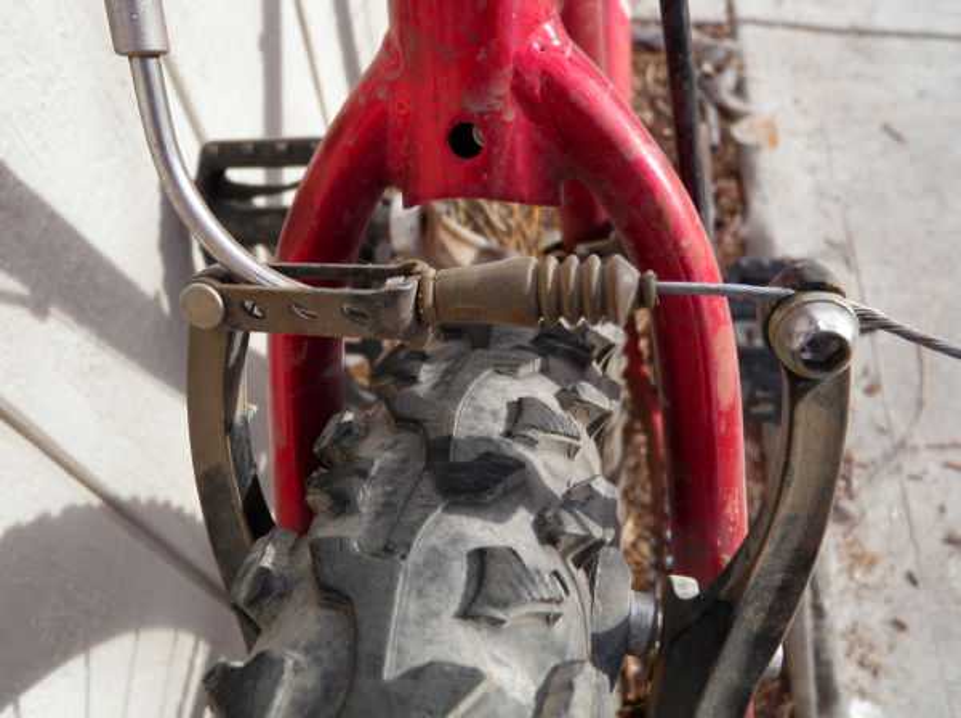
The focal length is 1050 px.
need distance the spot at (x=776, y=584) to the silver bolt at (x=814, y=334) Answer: About 43 mm, straight-line.
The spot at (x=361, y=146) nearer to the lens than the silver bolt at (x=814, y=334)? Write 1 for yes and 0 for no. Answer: 0
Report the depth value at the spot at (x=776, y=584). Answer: About 169 mm.
